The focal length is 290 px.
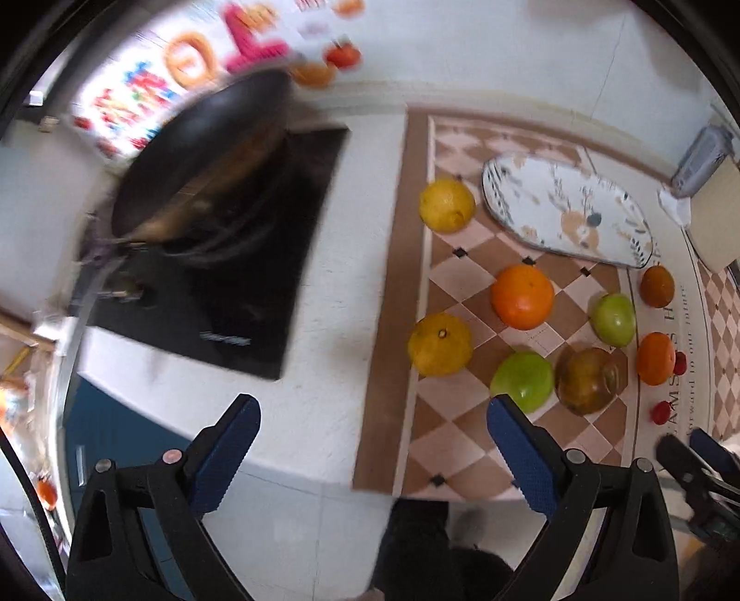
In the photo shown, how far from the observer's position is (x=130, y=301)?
368mm

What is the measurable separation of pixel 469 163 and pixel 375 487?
447 mm

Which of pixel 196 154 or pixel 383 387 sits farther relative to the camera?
pixel 196 154

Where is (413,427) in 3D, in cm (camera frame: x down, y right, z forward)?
(11.3, 4.1, 26.4)

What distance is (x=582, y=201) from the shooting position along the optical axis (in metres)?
0.315

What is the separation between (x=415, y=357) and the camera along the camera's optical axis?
25.0 centimetres

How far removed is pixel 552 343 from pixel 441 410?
5.77 inches

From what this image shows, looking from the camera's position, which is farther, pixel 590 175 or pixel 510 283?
pixel 590 175

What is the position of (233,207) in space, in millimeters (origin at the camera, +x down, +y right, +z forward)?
(-123, -159, 284)

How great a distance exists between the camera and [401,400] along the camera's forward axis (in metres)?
0.274

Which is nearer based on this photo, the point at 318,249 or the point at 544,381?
the point at 544,381

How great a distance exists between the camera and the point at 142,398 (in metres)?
0.316

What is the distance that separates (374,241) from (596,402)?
0.307 metres

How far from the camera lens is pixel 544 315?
0.240m

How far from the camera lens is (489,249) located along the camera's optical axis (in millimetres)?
317

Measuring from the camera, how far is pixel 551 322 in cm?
27.7

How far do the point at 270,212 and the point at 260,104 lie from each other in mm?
171

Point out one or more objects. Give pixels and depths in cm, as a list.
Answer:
- black wok [204,152]: 35.5 cm
- dark hob [240,296]: 33.6 cm
